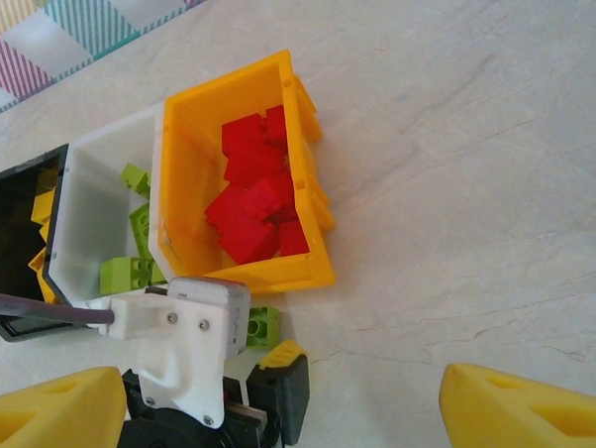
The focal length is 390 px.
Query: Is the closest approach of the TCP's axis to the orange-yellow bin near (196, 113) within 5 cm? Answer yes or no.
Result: No
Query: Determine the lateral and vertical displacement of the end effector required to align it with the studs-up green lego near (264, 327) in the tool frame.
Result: 0.010 m to the left / 0.122 m down
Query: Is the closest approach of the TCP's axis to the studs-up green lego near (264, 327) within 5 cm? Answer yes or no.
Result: No
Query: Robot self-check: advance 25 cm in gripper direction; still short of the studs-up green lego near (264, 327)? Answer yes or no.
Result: No
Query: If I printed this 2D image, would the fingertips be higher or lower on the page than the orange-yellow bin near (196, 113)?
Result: Lower
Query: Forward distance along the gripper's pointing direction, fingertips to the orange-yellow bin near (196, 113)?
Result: 0.295 m
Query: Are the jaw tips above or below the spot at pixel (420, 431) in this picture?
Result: Above
